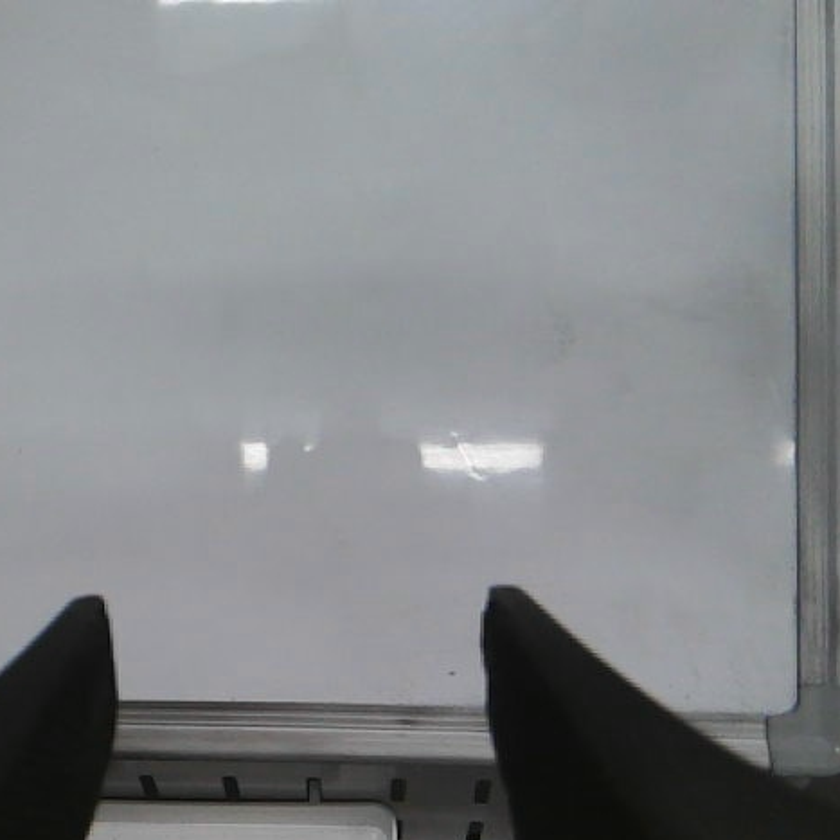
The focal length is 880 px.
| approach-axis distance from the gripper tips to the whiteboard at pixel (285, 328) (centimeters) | 19.9 |
